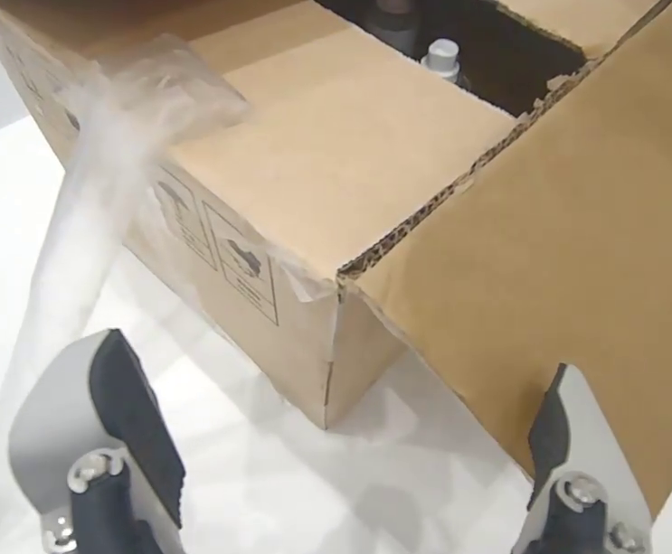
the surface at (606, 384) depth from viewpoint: 5.5 inches.
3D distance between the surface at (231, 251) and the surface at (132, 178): 1.6 inches.
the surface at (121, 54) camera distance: 7.0 inches.
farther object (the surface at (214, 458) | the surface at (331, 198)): The surface at (214, 458).
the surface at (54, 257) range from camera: 6.4 inches.
